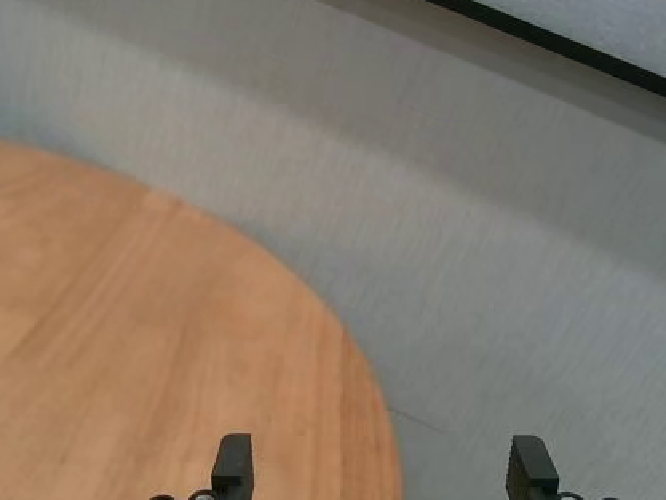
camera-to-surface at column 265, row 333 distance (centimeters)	45
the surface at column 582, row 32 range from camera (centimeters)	45
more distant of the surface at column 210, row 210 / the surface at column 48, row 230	surface at column 210, row 210
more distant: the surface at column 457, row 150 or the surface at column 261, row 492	surface at column 457, row 150
